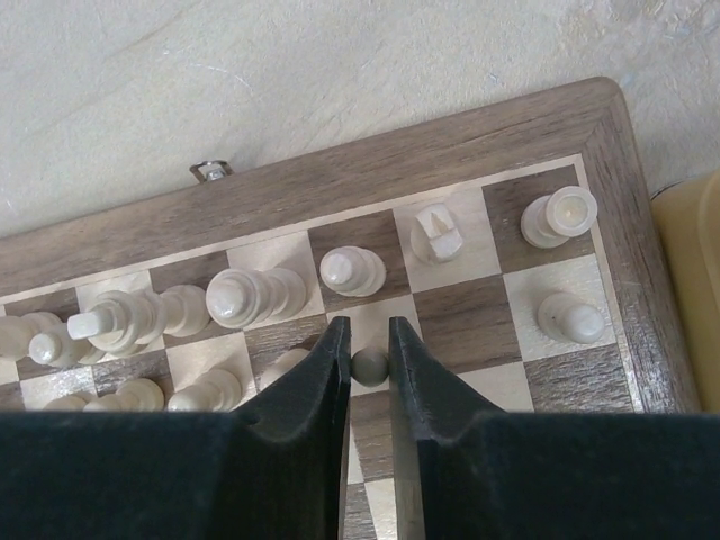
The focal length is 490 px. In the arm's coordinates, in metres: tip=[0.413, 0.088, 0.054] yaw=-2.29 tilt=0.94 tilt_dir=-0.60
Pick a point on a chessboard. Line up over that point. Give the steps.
Chessboard: pixel (480, 160)
Spot straight below the gripper: (379, 324)
Error right in the picture ≈ 0.034 m
Error up in the picture ≈ 0.055 m
Picture right, in the arm's axes = (cos(yaw), sin(yaw)) = (cos(-2.29), sin(-2.29)) = (-0.659, -0.752)
Picture up, in the arm's axes = (-sin(yaw), cos(yaw)) = (0.752, -0.659)
Move = error right × picture right + error up × picture up = 0.034 × (-0.659, -0.752) + 0.055 × (0.752, -0.659) = (0.019, -0.062) m
Target = tip + move = (0.413, 0.088) + (0.019, -0.062) = (0.432, 0.026) m
Distance to move = √(0.019² + (-0.062)²) = 0.065 m
Lined up before moving (within 0.02 m)? 0.065 ≥ 0.02, so no
